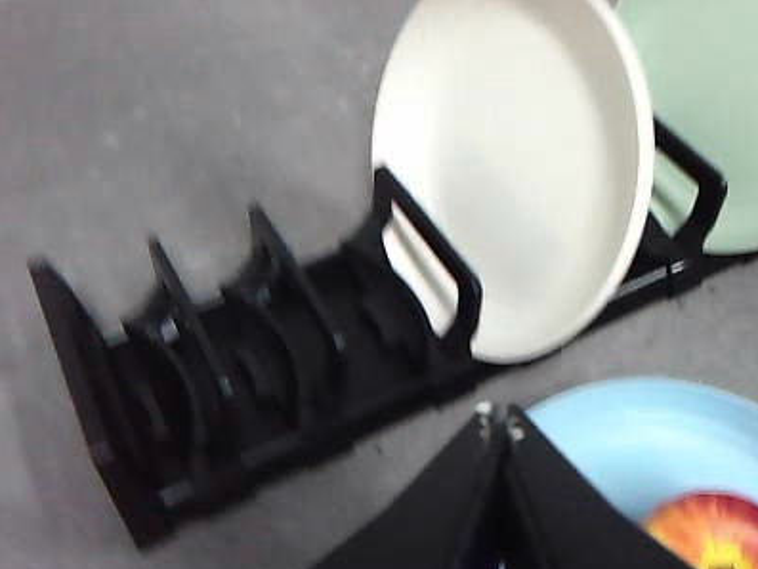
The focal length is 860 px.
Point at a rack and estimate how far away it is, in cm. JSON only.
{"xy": [224, 392], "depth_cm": 36.7}
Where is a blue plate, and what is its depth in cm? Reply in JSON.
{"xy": [648, 440], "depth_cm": 43.0}
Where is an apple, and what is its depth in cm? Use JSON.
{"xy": [720, 533], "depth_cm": 37.2}
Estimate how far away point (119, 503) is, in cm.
36.5
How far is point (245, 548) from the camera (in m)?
0.391
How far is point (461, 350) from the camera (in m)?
0.438
